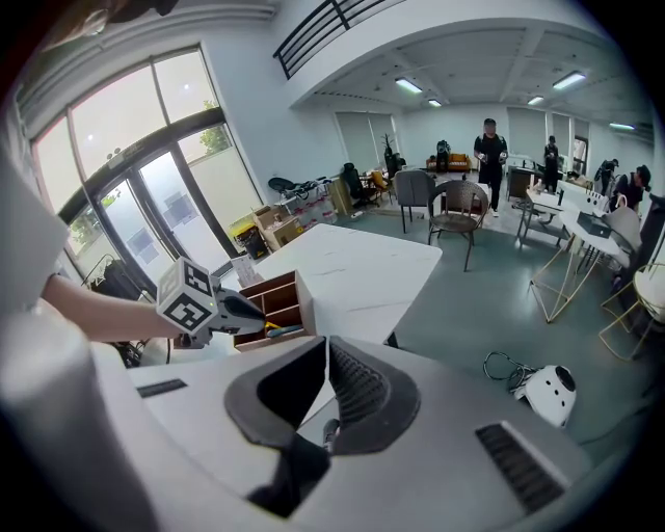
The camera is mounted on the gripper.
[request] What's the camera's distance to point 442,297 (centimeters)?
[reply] 112.6
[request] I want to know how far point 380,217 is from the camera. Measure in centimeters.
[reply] 269.8
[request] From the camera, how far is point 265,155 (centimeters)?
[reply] 236.3
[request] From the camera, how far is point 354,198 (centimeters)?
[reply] 392.0
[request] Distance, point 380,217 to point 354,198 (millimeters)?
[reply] 1514
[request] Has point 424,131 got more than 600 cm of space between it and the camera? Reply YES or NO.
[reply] NO.
